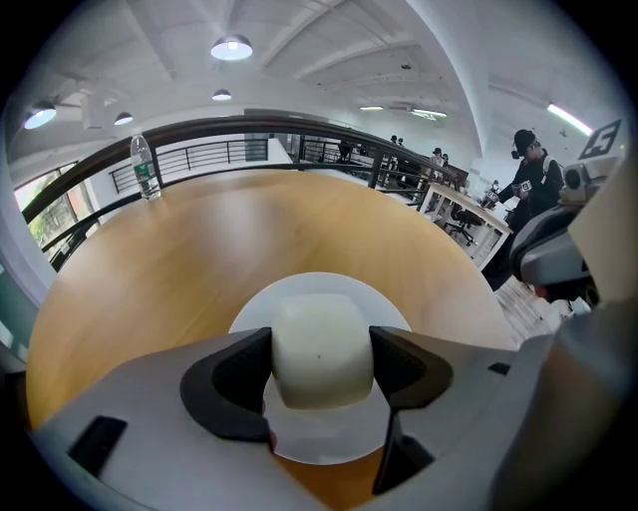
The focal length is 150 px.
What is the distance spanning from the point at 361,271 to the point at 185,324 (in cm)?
18.9

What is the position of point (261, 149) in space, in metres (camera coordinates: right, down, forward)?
(-2.245, -4.067, 4.993)

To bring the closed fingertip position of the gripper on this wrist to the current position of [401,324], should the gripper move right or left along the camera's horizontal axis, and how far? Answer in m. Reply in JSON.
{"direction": "right", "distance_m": 0.072}

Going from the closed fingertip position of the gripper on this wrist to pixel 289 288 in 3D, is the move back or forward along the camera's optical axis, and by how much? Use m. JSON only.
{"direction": "forward", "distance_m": 0.032}

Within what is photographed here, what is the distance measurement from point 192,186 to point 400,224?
0.61 m

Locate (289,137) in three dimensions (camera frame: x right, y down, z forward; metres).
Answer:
(-1.196, -4.703, 5.161)

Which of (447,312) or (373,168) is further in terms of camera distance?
(373,168)

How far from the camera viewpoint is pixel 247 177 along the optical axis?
18.24 inches

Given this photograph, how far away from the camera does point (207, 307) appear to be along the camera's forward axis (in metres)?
0.12

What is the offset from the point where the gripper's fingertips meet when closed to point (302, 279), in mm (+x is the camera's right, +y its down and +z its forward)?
(-24, -27, 37)

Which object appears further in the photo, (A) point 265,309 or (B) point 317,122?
(B) point 317,122

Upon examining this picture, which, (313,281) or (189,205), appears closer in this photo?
(313,281)

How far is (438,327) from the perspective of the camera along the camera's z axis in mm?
123

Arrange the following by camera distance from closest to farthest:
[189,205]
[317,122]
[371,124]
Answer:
[189,205] → [317,122] → [371,124]

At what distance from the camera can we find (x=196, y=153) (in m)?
3.83

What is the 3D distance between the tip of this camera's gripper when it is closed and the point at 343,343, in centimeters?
3.9

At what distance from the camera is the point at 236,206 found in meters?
0.28

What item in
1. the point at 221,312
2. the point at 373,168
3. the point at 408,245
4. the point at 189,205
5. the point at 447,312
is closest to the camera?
the point at 221,312

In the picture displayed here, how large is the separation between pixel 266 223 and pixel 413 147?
7.13 meters

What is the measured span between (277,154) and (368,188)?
5.46 m

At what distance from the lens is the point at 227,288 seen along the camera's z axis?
0.14 m

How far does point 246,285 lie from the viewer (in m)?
0.14

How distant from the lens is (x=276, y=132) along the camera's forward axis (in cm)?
55.5

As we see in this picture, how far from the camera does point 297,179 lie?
477 millimetres

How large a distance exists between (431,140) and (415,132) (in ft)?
2.29

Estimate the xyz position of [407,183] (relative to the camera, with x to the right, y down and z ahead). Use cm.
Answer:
(220.3, -174.9, 324.9)

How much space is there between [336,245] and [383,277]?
7.8 centimetres
